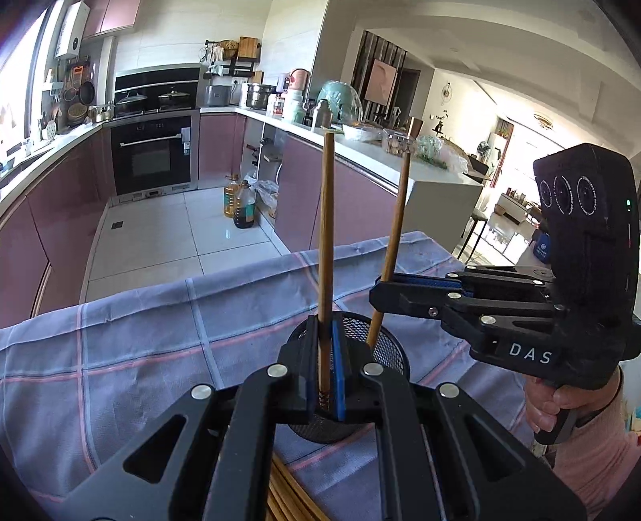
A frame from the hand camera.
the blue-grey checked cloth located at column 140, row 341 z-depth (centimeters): 21
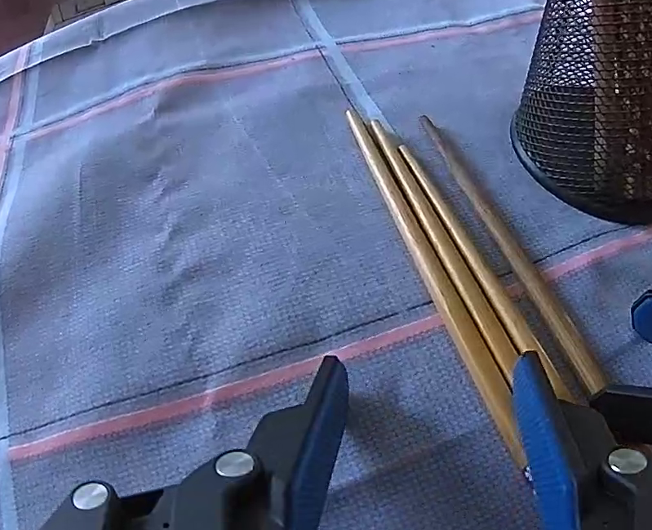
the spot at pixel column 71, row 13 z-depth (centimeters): 189
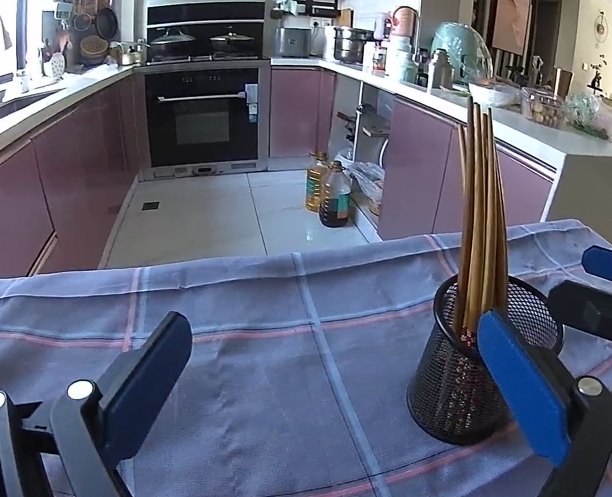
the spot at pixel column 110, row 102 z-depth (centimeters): 156
